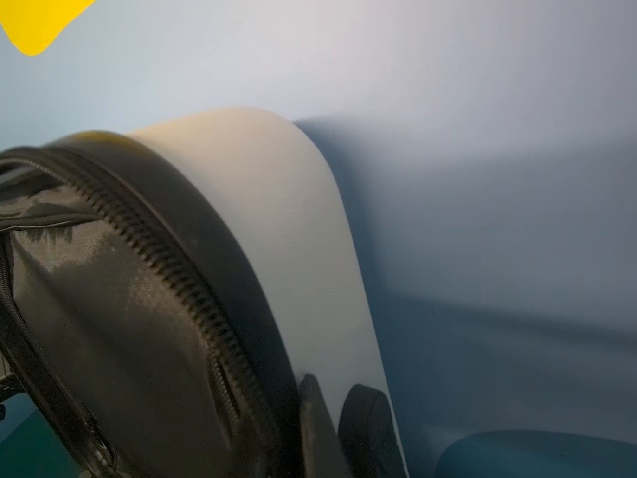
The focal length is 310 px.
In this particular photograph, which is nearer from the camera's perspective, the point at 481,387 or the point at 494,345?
the point at 494,345

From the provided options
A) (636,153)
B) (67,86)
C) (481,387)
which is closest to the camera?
(636,153)

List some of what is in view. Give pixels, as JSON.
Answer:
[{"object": "zipper band", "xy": [165, 259]}, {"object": "cream shell", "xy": [261, 178]}]

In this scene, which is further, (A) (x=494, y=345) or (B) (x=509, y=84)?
(A) (x=494, y=345)

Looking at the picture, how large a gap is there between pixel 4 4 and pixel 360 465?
0.414 metres

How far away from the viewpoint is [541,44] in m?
0.123

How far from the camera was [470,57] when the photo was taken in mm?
133

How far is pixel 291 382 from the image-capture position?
81mm

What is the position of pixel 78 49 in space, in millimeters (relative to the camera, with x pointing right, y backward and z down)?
(-195, -221, -144)

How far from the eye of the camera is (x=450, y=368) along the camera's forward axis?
0.228 m

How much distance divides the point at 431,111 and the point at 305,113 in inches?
2.52

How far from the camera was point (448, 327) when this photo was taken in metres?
0.211

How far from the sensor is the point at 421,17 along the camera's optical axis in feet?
0.430

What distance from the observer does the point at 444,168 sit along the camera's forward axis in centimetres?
16.0

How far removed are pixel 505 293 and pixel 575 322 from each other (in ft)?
0.098

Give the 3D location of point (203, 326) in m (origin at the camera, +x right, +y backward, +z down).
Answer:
(-0.026, -0.068, 0.018)

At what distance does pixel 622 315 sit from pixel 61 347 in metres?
0.345

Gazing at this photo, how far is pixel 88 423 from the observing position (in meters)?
0.281
